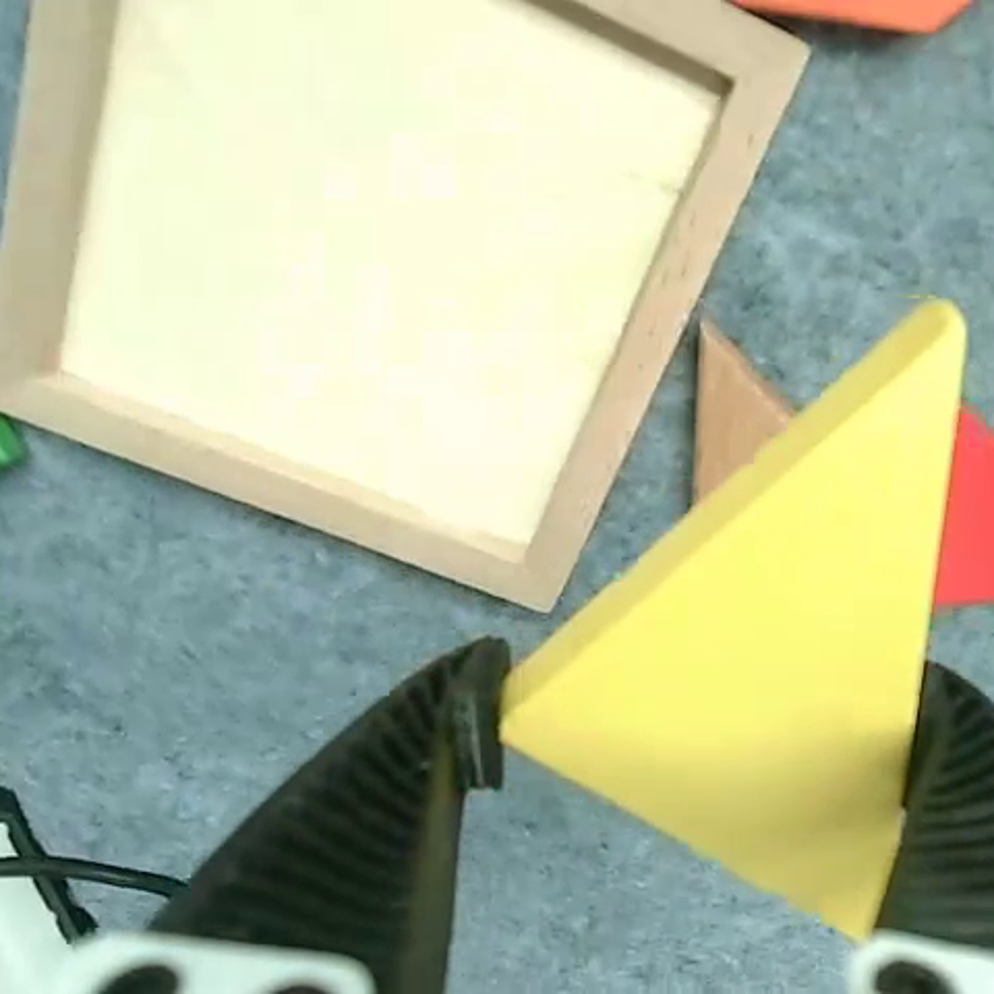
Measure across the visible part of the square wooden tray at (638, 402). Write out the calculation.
Actual size ≈ 12.2 cm
Opposite edges: (20, 81), (685, 327)
Size in the image = √((685 − 20)² + (327 − 81)²) = 709 px
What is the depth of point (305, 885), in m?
0.083
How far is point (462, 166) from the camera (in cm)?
16.9
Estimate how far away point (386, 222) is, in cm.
17.4
